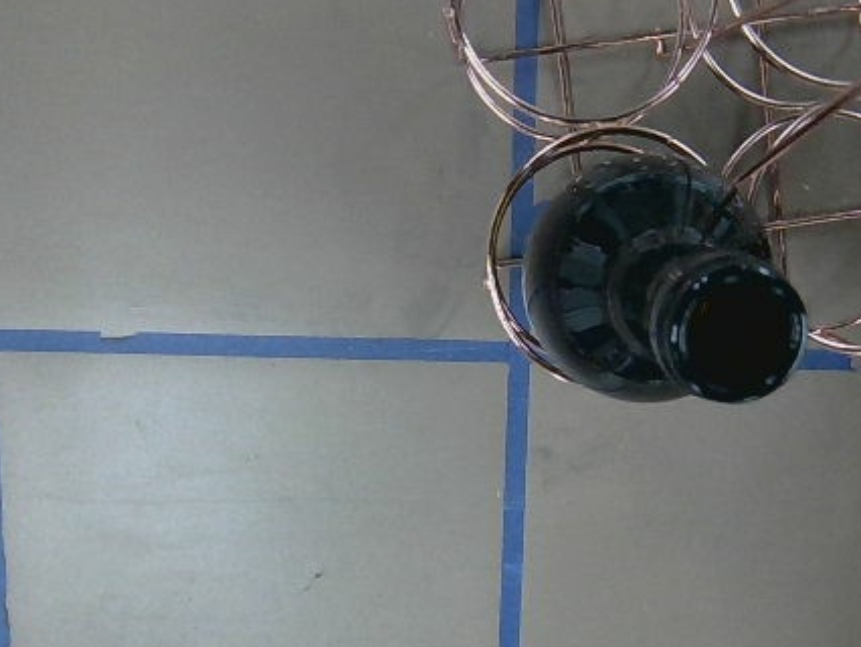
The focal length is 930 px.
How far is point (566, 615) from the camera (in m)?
0.450
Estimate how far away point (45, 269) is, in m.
0.418
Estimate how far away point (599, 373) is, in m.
0.268
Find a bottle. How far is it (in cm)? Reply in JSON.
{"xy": [653, 294], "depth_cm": 20.1}
